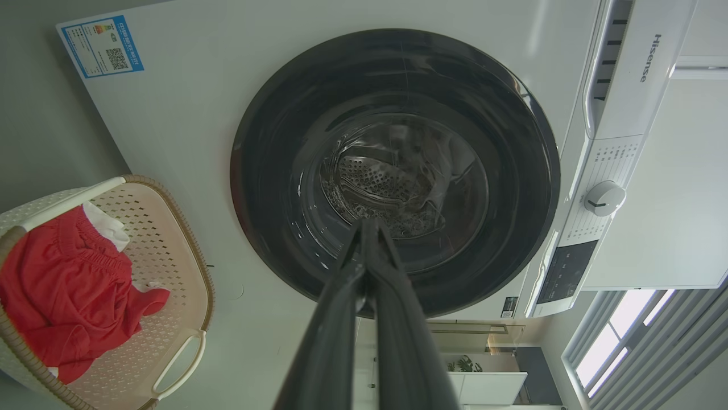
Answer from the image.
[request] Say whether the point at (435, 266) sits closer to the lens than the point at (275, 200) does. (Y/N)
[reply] N
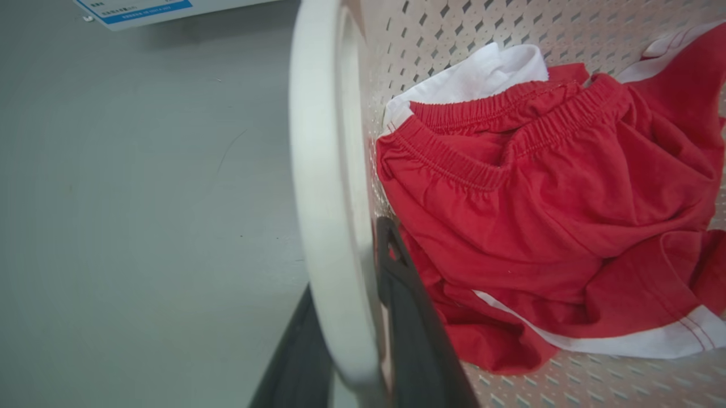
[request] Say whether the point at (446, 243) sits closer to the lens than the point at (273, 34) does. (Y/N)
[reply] Y
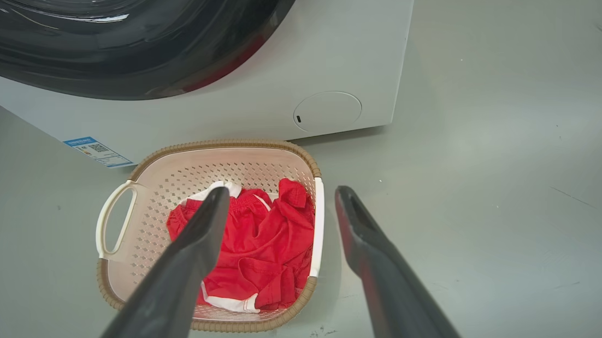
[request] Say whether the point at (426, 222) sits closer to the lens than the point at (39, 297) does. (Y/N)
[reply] Y
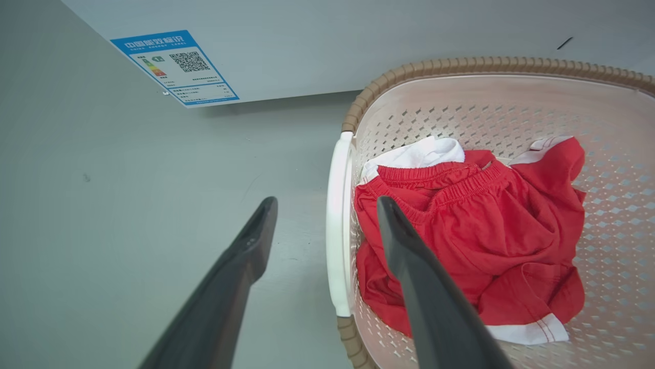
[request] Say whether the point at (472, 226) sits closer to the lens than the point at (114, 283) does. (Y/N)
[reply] Y
